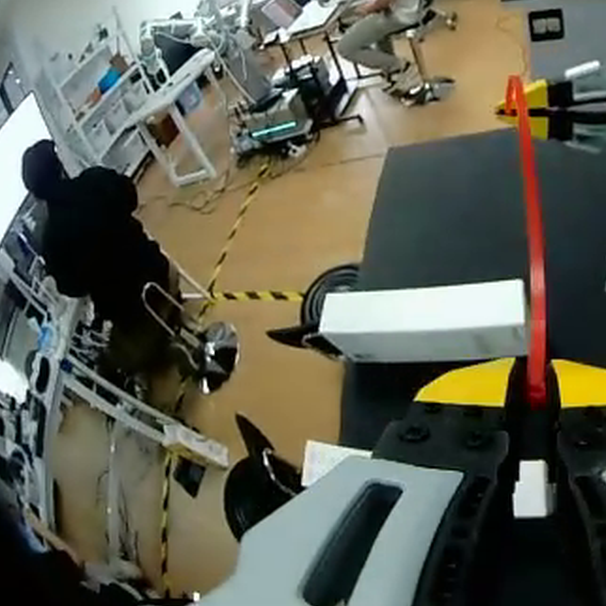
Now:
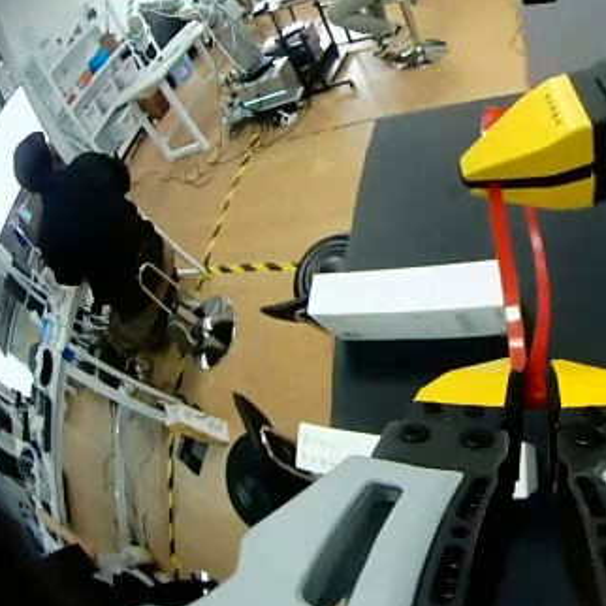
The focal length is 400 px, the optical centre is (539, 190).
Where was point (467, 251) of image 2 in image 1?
[482, 272]
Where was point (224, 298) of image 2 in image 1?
[228, 324]
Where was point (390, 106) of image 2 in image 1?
[399, 139]
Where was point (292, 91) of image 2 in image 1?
[301, 123]
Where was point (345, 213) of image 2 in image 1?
[353, 244]
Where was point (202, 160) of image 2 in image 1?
[209, 188]
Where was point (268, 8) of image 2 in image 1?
[278, 40]
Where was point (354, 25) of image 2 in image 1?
[364, 60]
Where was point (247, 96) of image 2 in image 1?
[256, 127]
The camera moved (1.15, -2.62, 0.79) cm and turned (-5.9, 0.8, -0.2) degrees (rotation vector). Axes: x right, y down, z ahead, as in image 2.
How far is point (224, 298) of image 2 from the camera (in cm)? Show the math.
Match in image 1: (228, 324)
Lens distortion: too large to triangulate
Estimated depth ≈ 144.6 cm
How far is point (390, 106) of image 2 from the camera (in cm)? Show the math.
Match in image 1: (399, 139)
Lens distortion: too large to triangulate
Estimated depth ≈ 223.2 cm
